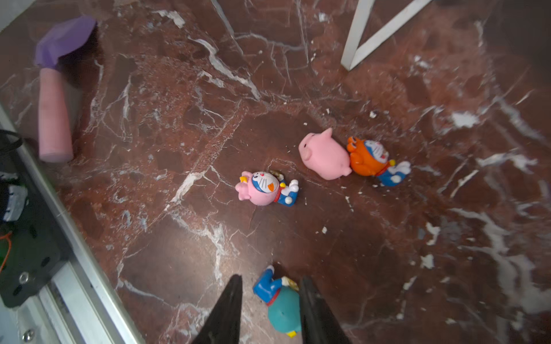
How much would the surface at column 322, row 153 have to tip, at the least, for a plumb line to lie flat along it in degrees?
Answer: About 76 degrees
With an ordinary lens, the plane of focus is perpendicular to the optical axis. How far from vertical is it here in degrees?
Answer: About 76 degrees
